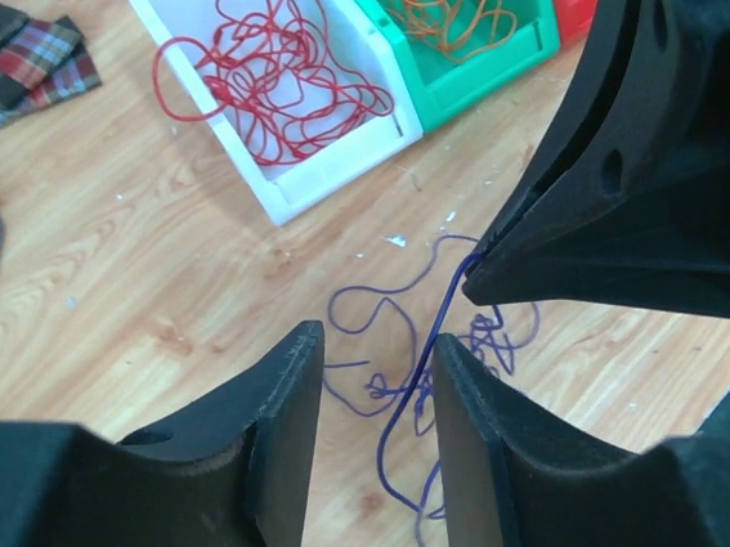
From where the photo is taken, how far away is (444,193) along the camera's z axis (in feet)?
1.317

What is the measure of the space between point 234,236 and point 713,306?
0.323 m

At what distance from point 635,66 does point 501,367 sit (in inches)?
11.55

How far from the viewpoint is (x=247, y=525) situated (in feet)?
0.216

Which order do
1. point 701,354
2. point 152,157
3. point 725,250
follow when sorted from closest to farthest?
point 725,250
point 701,354
point 152,157

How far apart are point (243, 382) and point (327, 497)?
0.274 meters

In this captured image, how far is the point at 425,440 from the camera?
356 mm

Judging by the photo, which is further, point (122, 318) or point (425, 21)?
point (425, 21)

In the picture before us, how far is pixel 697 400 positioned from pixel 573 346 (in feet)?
0.279

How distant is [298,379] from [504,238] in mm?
73

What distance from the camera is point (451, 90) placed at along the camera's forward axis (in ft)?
1.241

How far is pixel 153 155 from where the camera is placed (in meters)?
0.421

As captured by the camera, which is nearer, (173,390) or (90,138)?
(173,390)

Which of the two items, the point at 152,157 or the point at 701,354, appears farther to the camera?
the point at 152,157

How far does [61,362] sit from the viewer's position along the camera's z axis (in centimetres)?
38.1

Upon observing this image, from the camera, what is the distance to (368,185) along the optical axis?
406mm

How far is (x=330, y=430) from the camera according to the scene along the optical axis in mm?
360

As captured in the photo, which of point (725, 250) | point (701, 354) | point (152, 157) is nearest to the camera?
point (725, 250)

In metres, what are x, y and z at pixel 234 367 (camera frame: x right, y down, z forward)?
(-0.087, 0.063, 0.374)

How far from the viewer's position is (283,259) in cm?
39.4

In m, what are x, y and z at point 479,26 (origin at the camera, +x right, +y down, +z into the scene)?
(0.088, -0.191, 0.424)

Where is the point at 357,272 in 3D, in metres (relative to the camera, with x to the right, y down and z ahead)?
(-0.005, -0.001, 0.389)

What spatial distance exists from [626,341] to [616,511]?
0.363 metres
